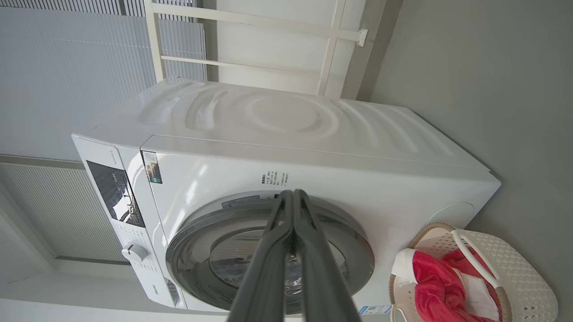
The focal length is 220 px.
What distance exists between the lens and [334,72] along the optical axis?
48.19 inches

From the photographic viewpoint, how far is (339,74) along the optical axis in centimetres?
123.0

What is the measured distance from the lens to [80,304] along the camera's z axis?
66.52 inches

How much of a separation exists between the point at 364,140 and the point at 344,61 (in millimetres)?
856

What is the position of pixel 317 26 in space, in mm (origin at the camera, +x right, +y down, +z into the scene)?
(155, -645, 1055)

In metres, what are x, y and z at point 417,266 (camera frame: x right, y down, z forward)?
(0.286, 0.232, 0.467)

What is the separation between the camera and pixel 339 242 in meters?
0.450

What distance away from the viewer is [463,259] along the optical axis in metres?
0.472

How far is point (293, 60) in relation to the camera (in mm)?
1198

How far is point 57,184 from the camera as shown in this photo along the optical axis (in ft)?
4.976

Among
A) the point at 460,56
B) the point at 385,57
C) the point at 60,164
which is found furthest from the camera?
the point at 60,164

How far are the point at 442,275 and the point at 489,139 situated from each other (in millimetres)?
315

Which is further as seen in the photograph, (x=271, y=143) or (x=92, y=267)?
(x=92, y=267)

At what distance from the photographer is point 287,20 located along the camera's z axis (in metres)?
1.057

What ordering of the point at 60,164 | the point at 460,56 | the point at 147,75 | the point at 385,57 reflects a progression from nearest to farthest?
the point at 460,56 < the point at 385,57 < the point at 147,75 < the point at 60,164

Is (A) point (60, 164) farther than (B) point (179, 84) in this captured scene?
Yes

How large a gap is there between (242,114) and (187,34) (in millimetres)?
867

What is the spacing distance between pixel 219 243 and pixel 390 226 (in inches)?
15.17

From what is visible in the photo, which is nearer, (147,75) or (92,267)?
(147,75)

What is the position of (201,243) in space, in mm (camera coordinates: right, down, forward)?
(-182, 182, 475)

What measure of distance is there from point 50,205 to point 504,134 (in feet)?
8.488

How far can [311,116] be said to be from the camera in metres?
0.588

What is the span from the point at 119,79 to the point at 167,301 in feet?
3.835
